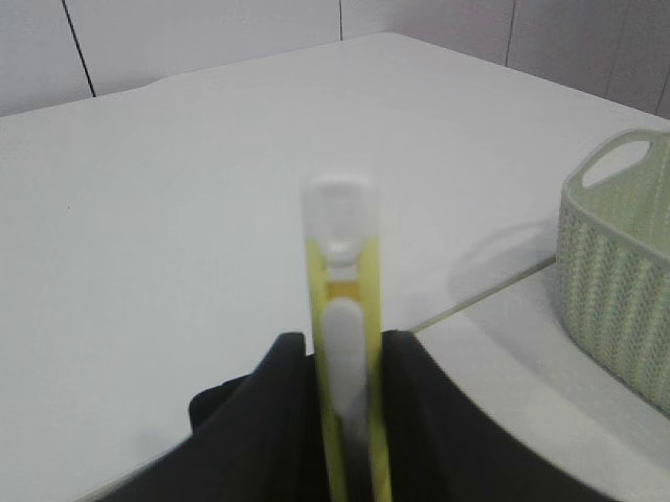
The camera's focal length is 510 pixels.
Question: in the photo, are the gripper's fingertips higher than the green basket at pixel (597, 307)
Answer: no

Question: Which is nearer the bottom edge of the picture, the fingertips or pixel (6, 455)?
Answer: pixel (6, 455)

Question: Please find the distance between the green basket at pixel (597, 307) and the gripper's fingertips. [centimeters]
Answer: 19.2 centimeters

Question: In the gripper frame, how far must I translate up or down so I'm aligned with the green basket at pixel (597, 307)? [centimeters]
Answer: down: 5.3 centimeters

